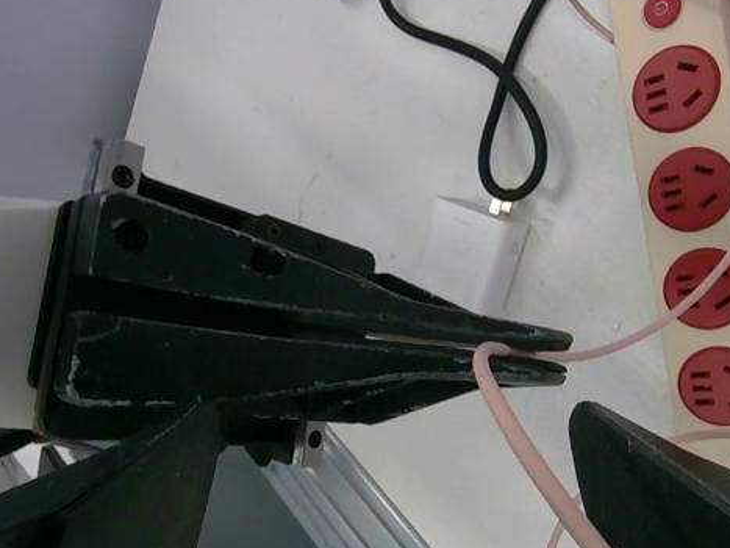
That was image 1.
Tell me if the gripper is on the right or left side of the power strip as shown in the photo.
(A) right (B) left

B

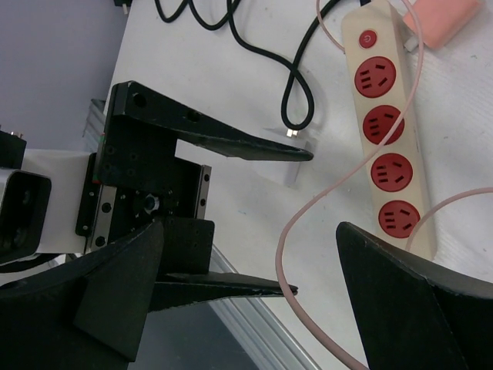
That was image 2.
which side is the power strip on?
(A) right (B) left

A

